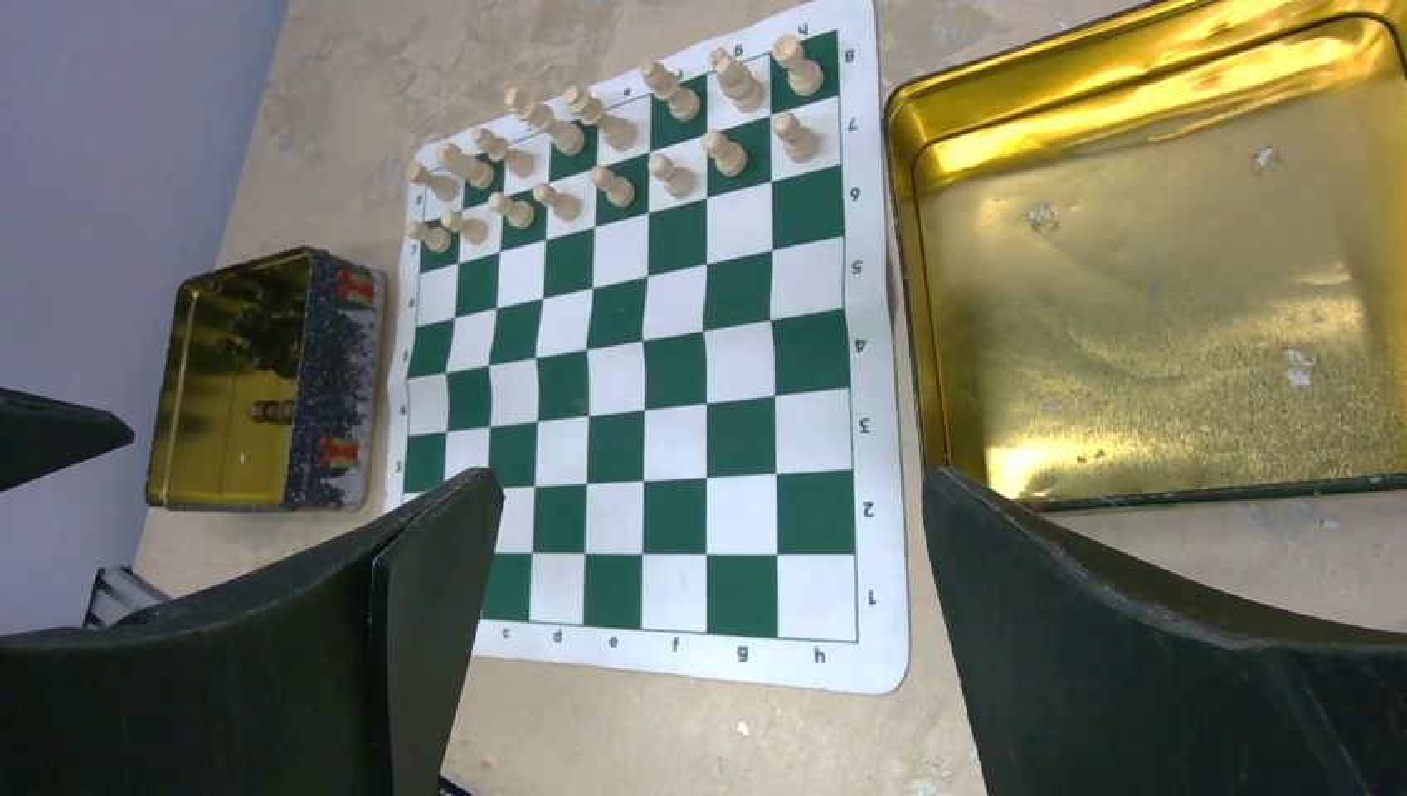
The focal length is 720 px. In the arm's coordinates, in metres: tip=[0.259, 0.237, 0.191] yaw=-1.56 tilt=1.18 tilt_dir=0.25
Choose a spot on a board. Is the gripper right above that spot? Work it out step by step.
Board: pixel (642, 360)
Where the gripper would land: (927, 528)
Error right in the image ≈ -0.142 m
Error up in the image ≈ 0.092 m
Image right, in the arm's axes = (cos(yaw), sin(yaw)) = (cos(-1.56), sin(-1.56)) = (0.011, -1.000)
Image up, in the arm's axes = (-sin(yaw), cos(yaw)) = (1.000, 0.011)
Move = error right × image right + error up × image up = -0.142 × (0.011, -1.000) + 0.092 × (1.000, 0.011) = (0.090, 0.143) m
Goal = tip + move = (0.259, 0.237) + (0.090, 0.143) = (0.349, 0.380) m
Length of the move = √(0.090² + 0.143²) = 0.169 m
Lined up (within 0.02 m)? 0.169 ≥ 0.02, so no
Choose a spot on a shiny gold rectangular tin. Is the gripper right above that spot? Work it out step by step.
Shiny gold rectangular tin: pixel (1150, 166)
Where the gripper would land: (927, 528)
Error right in the image ≈ 0.097 m
Error up in the image ≈ 0.136 m
Image right, in the arm's axes = (cos(yaw), sin(yaw)) = (cos(-1.56), sin(-1.56)) = (0.011, -1.000)
Image up, in the arm's axes = (-sin(yaw), cos(yaw)) = (1.000, 0.011)
Move = error right × image right + error up × image up = 0.097 × (0.011, -1.000) + 0.136 × (1.000, 0.011) = (0.137, -0.096) m
Goal = tip + move = (0.259, 0.237) + (0.137, -0.096) = (0.396, 0.141) m
Length of the move = √(0.137² + (-0.096)²) = 0.167 m
Lined up (within 0.02 m)? 0.167 ≥ 0.02, so no
